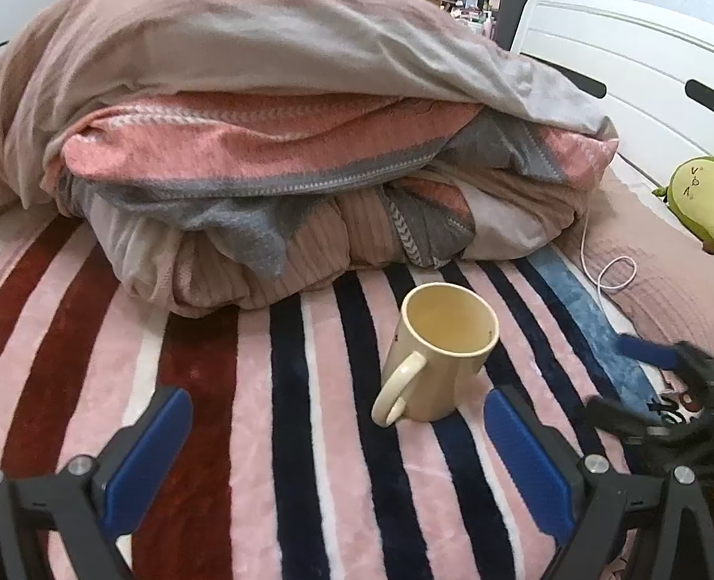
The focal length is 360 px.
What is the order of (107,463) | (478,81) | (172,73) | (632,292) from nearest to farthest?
(107,463) < (172,73) < (478,81) < (632,292)

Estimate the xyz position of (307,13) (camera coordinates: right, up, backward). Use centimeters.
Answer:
(-3.9, 23.9, -24.5)

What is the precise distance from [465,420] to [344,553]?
14.8 centimetres

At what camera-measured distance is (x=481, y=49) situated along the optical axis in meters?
0.323

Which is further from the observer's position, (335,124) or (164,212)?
(335,124)

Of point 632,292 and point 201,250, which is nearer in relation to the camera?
point 201,250

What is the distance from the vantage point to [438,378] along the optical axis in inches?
9.70

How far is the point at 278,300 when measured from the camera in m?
0.351

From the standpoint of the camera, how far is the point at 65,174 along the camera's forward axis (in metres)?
0.291

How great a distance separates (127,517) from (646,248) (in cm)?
60.7

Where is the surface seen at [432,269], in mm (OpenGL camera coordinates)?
(92, 25, -438)

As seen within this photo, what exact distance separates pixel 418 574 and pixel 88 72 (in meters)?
0.498

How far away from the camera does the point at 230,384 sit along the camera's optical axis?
282 millimetres

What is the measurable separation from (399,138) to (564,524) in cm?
35.8

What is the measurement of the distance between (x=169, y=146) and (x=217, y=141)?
0.040m

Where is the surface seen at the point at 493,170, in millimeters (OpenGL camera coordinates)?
(168, 144, -403)

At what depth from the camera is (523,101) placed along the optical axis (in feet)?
1.173

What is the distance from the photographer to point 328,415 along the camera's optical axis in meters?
0.275

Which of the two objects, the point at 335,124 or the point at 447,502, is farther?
the point at 335,124

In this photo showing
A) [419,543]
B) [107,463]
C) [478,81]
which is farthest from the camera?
[478,81]

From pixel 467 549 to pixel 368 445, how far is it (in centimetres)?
11.4

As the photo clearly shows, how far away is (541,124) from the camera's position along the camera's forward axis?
37.9 cm

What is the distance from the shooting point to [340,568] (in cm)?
18.7
